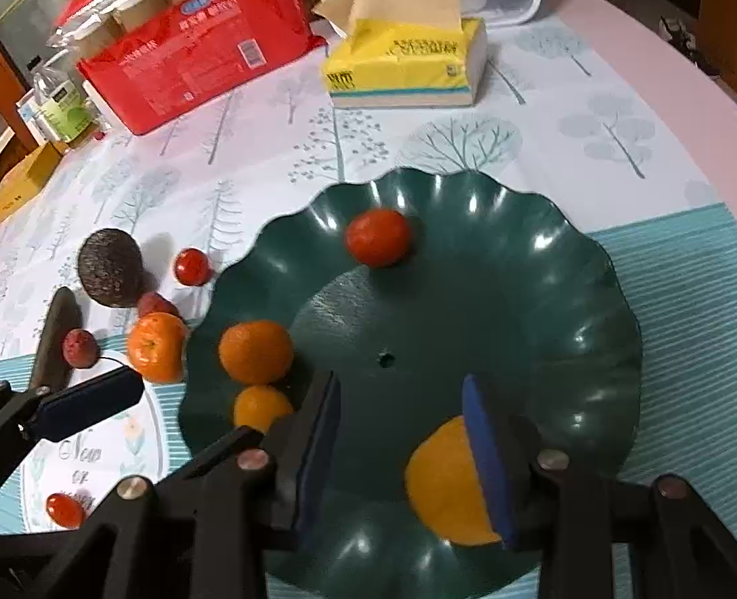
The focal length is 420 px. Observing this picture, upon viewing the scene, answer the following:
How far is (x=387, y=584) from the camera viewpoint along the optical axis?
0.144 metres

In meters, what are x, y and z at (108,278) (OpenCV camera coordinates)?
(-0.199, -0.013, 0.271)

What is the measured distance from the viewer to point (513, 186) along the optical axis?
256mm

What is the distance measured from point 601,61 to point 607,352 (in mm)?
315

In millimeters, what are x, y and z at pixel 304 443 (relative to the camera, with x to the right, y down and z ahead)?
(-14, 32, 87)

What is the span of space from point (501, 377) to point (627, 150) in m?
0.199

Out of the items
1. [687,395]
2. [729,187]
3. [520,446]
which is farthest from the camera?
[729,187]

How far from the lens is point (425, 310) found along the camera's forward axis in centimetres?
22.2

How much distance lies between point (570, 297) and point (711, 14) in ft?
6.748

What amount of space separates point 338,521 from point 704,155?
345mm

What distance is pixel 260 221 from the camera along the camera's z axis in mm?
308

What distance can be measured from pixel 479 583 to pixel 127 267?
0.997 feet

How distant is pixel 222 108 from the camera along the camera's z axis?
0.443m

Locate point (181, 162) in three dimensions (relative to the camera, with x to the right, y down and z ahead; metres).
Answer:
(-0.206, -0.144, 0.401)

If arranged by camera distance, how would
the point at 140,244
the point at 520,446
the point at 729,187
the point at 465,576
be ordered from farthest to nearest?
1. the point at 140,244
2. the point at 729,187
3. the point at 465,576
4. the point at 520,446

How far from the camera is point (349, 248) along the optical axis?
236 millimetres

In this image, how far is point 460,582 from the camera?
135mm

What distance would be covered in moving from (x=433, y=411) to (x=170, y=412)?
169 mm

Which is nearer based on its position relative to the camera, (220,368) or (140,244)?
(220,368)

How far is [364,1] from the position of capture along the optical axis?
0.282 meters

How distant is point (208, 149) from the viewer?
1.300 ft

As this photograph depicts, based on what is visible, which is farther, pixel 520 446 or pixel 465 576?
pixel 465 576

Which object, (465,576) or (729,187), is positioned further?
(729,187)
